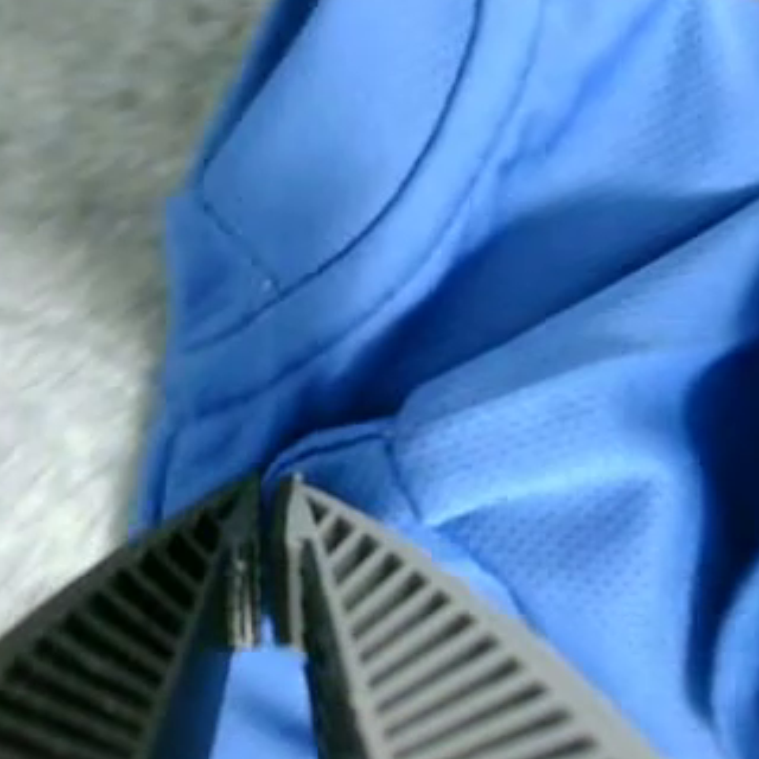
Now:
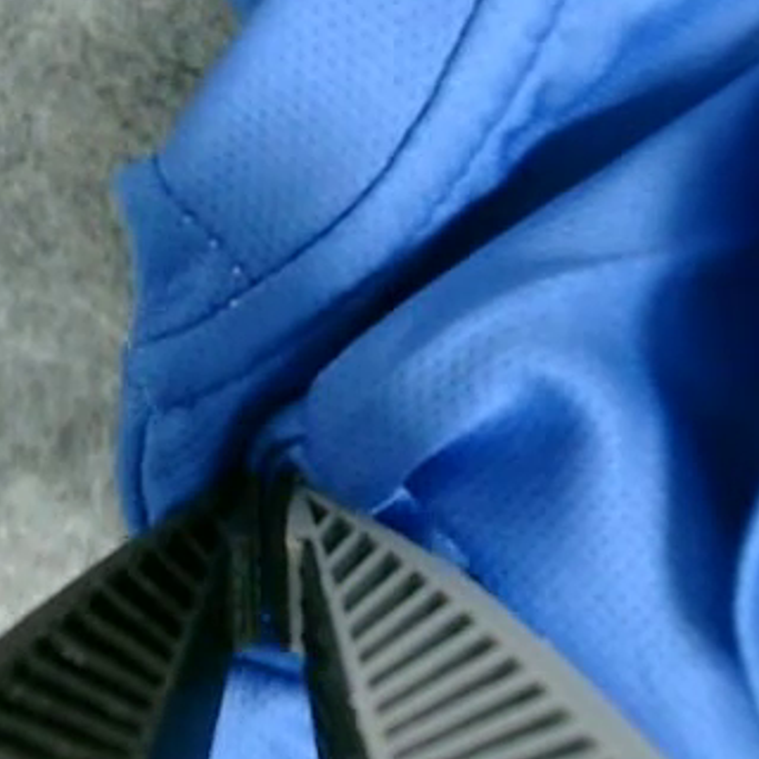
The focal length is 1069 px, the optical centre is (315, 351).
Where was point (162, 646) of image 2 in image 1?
on the gripper
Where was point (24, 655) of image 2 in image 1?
on the gripper
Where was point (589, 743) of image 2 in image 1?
on the gripper
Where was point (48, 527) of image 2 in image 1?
hidden
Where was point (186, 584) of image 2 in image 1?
on the gripper
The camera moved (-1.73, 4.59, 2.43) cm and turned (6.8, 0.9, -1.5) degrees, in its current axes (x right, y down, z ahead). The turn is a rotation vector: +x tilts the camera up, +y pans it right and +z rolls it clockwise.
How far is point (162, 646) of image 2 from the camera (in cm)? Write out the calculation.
Match in image 1: it moves with the camera, so can't triangulate
Estimated depth ~ 10.1 cm
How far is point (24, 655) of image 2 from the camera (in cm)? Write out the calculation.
Match in image 1: it moves with the camera, so can't triangulate
Estimated depth ~ 9.3 cm
